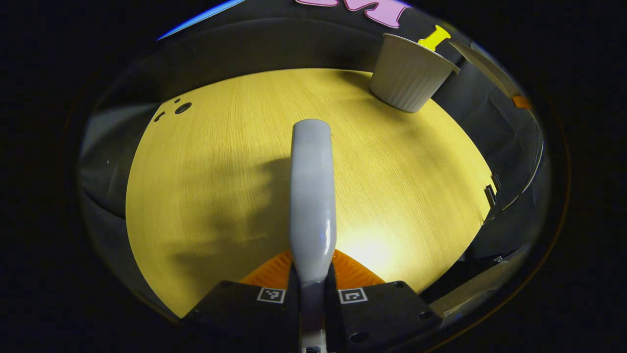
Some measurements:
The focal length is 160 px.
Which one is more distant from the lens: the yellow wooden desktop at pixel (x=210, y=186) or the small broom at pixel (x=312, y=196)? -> yellow wooden desktop
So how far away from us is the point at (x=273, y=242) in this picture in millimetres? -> 155
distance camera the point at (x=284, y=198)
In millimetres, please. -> 176
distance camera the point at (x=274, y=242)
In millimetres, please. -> 155
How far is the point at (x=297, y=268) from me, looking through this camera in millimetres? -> 92
